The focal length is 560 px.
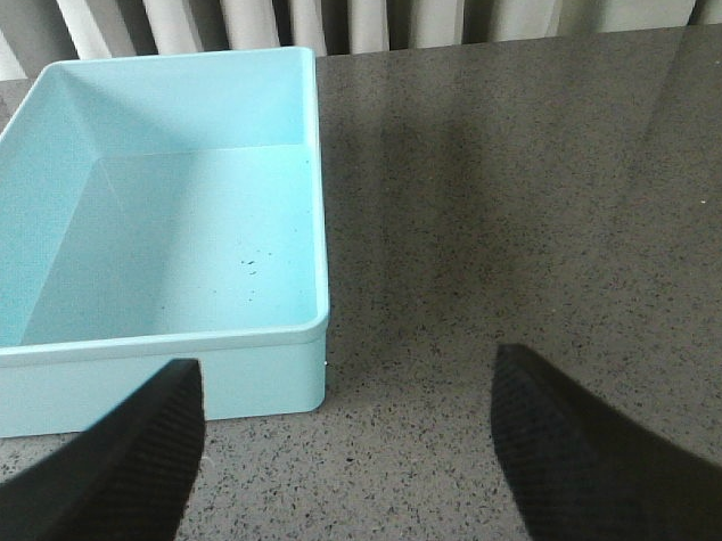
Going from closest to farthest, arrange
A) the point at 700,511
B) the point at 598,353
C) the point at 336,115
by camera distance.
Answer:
the point at 700,511
the point at 598,353
the point at 336,115

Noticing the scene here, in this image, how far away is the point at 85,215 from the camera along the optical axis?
0.502 meters

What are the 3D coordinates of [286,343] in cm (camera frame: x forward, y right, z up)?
(29.6, -3.9, -3.8)

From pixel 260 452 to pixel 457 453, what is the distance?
0.121m

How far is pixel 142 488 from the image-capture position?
0.283ft

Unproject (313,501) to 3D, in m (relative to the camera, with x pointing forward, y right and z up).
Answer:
(0.331, -0.027, -0.133)

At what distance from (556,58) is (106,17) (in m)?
0.535

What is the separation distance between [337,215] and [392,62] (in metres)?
0.288

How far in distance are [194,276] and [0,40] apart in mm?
432

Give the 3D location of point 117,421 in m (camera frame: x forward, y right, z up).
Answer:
(0.089, -0.038, -0.023)

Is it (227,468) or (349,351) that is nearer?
(227,468)

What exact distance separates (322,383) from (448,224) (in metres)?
0.202

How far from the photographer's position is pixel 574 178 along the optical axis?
0.523 meters

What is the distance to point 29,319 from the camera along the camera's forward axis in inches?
16.66

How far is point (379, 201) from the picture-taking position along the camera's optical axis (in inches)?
20.05

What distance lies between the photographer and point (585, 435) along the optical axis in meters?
0.081

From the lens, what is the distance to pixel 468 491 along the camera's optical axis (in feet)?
1.093

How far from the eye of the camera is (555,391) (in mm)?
93

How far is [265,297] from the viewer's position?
0.429m

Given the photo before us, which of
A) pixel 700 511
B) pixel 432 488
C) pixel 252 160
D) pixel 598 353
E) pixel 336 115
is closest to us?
pixel 700 511

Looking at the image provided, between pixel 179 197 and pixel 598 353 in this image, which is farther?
pixel 179 197

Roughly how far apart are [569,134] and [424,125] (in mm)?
149

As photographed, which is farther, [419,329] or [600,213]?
[600,213]
